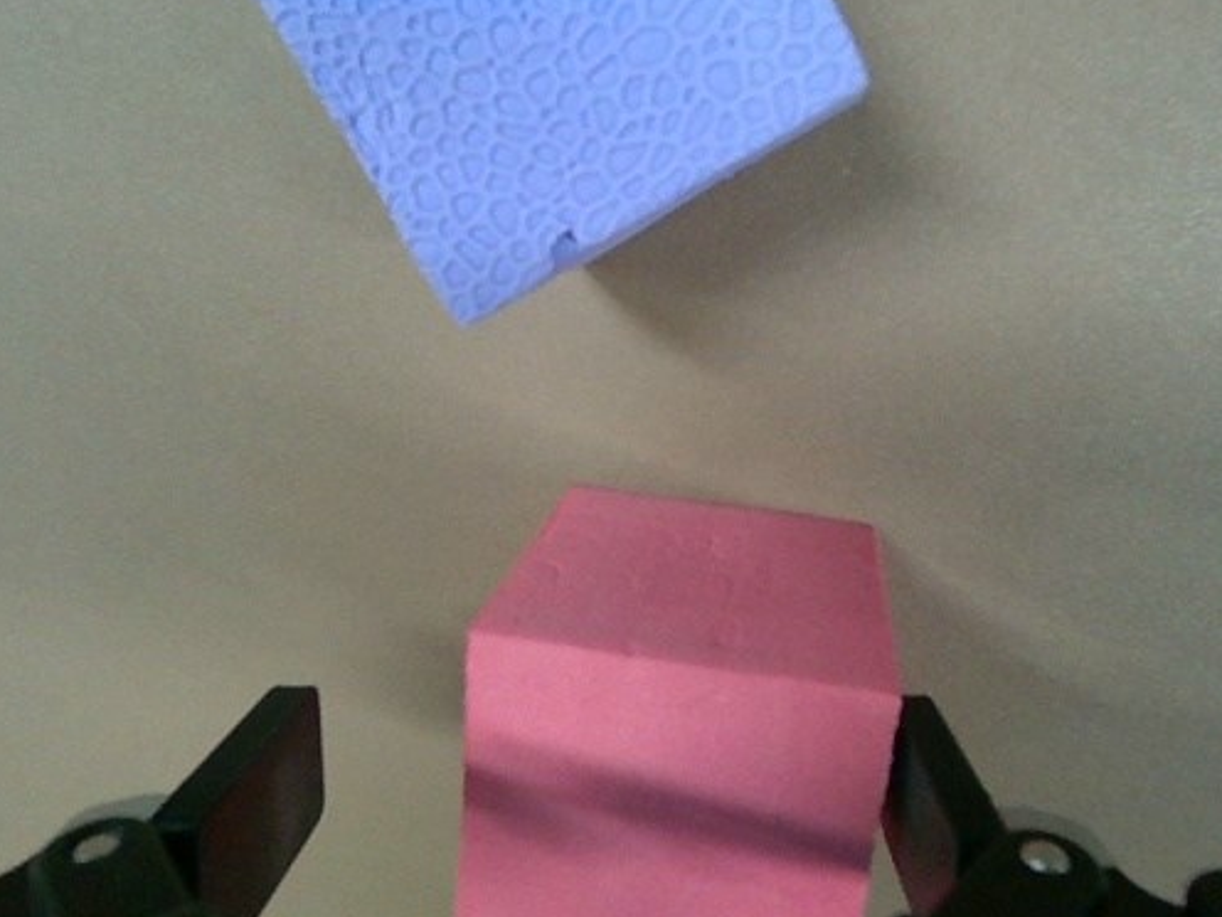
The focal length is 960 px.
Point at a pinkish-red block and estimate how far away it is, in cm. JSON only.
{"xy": [686, 701], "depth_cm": 12.9}
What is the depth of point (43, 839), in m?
0.230
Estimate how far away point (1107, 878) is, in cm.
10.2
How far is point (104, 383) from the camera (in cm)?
19.8
